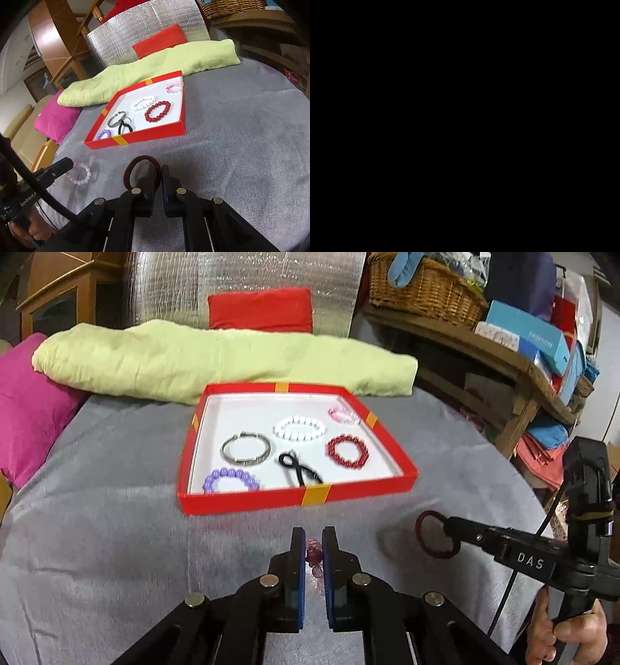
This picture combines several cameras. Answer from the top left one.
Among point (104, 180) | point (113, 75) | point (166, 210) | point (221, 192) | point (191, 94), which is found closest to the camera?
point (166, 210)

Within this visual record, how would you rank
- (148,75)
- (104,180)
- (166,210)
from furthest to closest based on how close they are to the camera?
(148,75) > (104,180) > (166,210)

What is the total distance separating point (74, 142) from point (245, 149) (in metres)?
0.501

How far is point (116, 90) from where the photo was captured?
43.7 cm

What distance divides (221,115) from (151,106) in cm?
15.8

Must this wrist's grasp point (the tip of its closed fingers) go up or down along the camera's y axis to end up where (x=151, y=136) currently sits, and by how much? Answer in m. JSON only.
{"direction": "up", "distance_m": 0.037}

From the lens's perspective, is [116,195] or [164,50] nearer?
[116,195]

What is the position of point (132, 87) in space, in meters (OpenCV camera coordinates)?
(-0.095, -0.189, 0.422)

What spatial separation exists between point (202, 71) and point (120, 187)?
1.434 feet

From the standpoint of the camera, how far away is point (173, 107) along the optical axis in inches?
10.13

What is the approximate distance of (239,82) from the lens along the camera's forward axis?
0.242 meters

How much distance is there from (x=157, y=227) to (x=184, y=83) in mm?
364

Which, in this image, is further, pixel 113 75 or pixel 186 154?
pixel 113 75

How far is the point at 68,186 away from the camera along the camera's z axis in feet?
0.751

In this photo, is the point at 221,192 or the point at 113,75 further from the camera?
the point at 113,75

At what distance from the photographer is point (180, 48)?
1.268 ft

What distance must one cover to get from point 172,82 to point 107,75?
0.428 m

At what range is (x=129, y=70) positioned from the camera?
0.428 metres

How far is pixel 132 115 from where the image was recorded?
306 mm

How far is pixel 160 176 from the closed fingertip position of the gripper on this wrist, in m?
0.009

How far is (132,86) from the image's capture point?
1.380 feet

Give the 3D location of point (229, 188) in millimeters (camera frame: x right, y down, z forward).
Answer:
(85, 60, 112)

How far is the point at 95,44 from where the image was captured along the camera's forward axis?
732 millimetres

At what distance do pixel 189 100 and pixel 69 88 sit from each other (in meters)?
0.639

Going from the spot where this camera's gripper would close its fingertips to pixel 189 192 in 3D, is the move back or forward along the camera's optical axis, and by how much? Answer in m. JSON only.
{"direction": "back", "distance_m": 0.052}

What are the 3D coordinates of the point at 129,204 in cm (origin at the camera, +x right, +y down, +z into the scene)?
(-1.8, 4.2, 6.5)

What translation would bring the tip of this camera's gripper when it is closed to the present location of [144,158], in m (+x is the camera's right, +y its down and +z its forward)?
(-0.016, -0.010, 0.011)
